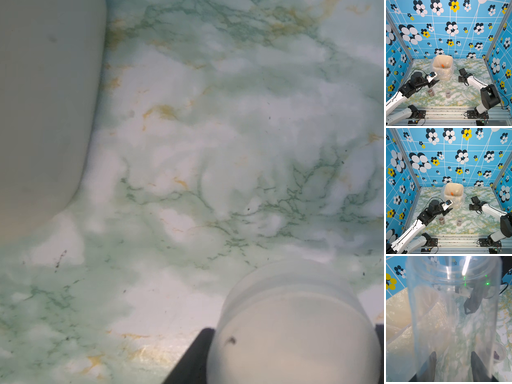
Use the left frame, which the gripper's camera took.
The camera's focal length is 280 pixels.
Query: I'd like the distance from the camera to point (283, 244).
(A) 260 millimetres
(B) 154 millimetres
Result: B
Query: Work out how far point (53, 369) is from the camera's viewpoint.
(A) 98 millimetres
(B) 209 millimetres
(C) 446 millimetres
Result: B
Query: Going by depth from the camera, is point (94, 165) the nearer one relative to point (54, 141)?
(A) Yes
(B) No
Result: B
